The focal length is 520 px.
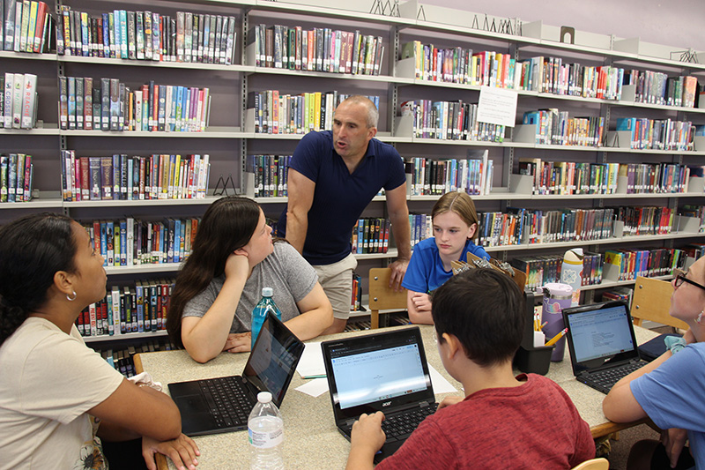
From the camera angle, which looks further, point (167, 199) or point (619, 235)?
point (619, 235)

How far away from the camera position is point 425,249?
2.35m

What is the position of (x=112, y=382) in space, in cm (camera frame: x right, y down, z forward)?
(-54, 33, 118)

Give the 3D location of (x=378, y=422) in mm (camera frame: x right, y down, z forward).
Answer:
(64, 463, 1291)

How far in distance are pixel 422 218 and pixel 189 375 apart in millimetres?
2533

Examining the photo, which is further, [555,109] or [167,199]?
[555,109]

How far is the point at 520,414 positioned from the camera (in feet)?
3.35

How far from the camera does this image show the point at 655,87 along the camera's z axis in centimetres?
477

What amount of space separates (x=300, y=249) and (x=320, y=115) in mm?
1099

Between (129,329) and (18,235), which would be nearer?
(18,235)

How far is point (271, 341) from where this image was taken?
4.82ft

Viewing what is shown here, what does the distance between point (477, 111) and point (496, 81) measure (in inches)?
12.2

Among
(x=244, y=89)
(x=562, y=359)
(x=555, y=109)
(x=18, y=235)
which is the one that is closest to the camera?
(x=18, y=235)

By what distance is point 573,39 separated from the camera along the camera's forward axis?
439 cm

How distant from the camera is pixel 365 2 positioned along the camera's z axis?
12.3ft

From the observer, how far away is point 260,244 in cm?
193

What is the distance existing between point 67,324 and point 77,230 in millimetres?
236

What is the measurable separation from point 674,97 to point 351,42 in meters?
3.35

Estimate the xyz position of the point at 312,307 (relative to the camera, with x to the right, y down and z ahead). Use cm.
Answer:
(-16, 28, 205)

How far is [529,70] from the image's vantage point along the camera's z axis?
13.6 ft

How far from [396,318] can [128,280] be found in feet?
6.25

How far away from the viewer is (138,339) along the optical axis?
339 cm

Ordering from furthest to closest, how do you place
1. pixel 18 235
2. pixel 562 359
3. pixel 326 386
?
pixel 562 359 → pixel 326 386 → pixel 18 235
